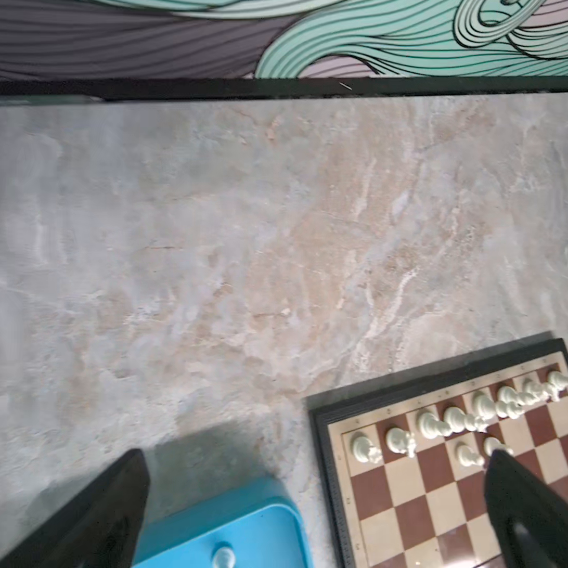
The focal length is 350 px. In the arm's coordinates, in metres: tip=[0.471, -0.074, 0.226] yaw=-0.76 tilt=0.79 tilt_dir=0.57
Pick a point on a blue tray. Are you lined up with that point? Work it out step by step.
Blue tray: at (262, 543)
Where the gripper would land, going straight down: (252, 409)
Error right in the image ≈ 0.011 m
Error up in the image ≈ -0.092 m
Image right, in the arm's axes = (cos(yaw), sin(yaw)) = (cos(-0.76), sin(-0.76)) = (0.725, -0.689)
Image up, in the arm's axes = (-sin(yaw), cos(yaw)) = (0.689, 0.725)
Move = error right × image right + error up × image up = 0.011 × (0.725, -0.689) + (-0.092) × (0.689, 0.725) = (-0.055, -0.074) m
Goal = tip + move = (0.471, -0.074) + (-0.055, -0.074) = (0.416, -0.148) m
Length of the move = √((-0.055)² + (-0.074)²) = 0.092 m
Lined up (within 0.02 m)? 0.092 ≥ 0.02, so no
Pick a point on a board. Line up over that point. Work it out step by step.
Board: at (408, 510)
Where the gripper would land, going straight down: (252, 409)
Error right in the image ≈ 0.130 m
Error up in the image ≈ -0.076 m
Image right, in the arm's axes = (cos(yaw), sin(yaw)) = (cos(-0.76), sin(-0.76)) = (0.725, -0.689)
Image up, in the arm's axes = (-sin(yaw), cos(yaw)) = (0.689, 0.725)
Move = error right × image right + error up × image up = 0.130 × (0.725, -0.689) + (-0.076) × (0.689, 0.725) = (0.042, -0.145) m
Goal = tip + move = (0.471, -0.074) + (0.042, -0.145) = (0.513, -0.219) m
Length of the move = √(0.042² + (-0.145)²) = 0.151 m
Lined up already (within 0.02 m)? 0.151 ≥ 0.02, so no
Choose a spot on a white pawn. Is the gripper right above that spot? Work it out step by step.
White pawn: at (466, 454)
Where the gripper would land, going straight down: (252, 409)
Error right in the image ≈ 0.189 m
Error up in the image ≈ -0.039 m
Image right, in the arm's axes = (cos(yaw), sin(yaw)) = (cos(-0.76), sin(-0.76)) = (0.725, -0.689)
Image up, in the arm's axes = (-sin(yaw), cos(yaw)) = (0.689, 0.725)
Move = error right × image right + error up × image up = 0.189 × (0.725, -0.689) + (-0.039) × (0.689, 0.725) = (0.110, -0.158) m
Goal = tip + move = (0.471, -0.074) + (0.110, -0.158) = (0.581, -0.232) m
Length of the move = √(0.110² + (-0.158)²) = 0.193 m
Lined up (within 0.02 m)? 0.193 ≥ 0.02, so no
